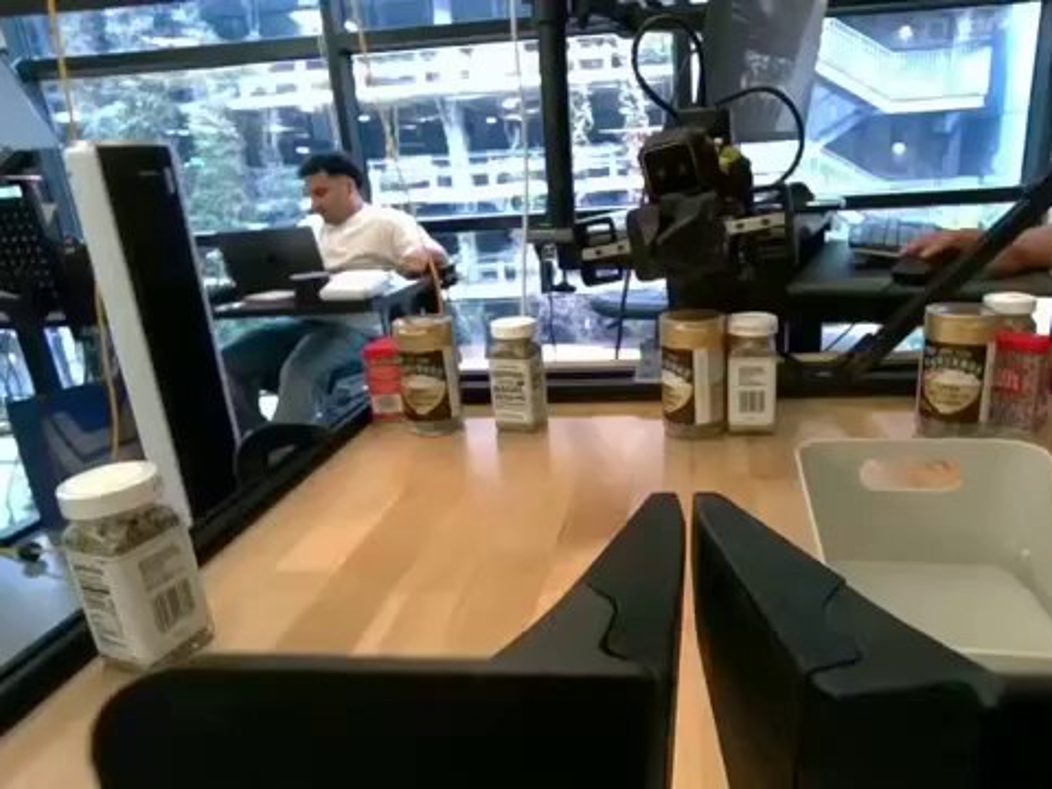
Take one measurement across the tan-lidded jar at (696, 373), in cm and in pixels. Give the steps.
True size ≈ 5.4 cm
Edges: (662, 373), (724, 373)
Apparent size = 724 - 662 = 62 px
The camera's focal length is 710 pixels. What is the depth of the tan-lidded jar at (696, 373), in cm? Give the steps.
Depth = focal length * true size / apparent size = 710 * 5.4 / 62 = 61.8 cm
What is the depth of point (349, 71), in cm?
325.7
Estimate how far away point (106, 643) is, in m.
0.367
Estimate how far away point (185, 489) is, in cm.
135.2
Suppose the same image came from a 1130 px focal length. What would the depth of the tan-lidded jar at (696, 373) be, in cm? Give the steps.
Depth = focal length * true size / apparent size = 1130 * 5.4 / 62 = 98.4 cm
